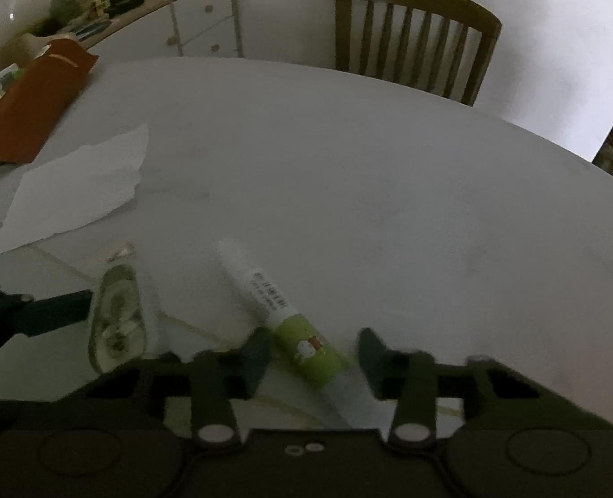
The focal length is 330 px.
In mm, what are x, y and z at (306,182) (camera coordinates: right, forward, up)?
(0, 232, 47)

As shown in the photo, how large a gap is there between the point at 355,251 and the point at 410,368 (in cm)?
11.8

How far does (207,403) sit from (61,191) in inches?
11.02

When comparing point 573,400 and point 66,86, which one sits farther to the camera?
point 66,86

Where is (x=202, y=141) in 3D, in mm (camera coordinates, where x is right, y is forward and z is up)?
(-88, 263, 91)

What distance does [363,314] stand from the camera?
177 millimetres

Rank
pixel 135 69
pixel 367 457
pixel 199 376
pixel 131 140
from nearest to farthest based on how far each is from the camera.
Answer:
pixel 367 457, pixel 199 376, pixel 131 140, pixel 135 69

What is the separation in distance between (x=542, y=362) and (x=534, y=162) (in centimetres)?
19.4

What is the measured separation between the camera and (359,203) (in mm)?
221

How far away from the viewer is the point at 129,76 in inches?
14.22

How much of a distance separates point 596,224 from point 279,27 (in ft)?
3.375

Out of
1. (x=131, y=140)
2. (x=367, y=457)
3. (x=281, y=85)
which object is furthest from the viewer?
(x=281, y=85)

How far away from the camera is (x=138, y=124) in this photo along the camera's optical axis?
28.7 cm

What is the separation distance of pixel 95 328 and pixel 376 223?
0.182 meters

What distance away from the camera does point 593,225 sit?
0.213m

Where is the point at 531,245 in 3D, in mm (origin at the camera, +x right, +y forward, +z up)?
(162, 201, 4)

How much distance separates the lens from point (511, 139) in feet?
0.892

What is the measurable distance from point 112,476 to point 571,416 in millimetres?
91

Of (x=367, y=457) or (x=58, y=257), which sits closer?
(x=367, y=457)

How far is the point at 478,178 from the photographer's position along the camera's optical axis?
0.779 feet

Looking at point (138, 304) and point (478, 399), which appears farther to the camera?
point (138, 304)

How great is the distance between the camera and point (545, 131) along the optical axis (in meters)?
0.837

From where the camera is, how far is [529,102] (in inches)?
31.13
